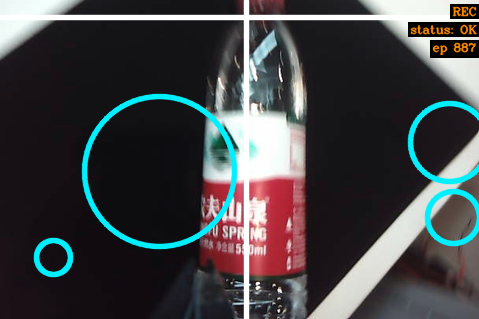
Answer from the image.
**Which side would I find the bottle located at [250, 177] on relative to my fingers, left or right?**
Should be right.

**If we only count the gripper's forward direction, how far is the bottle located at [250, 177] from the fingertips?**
Roughly 9.8 cm.

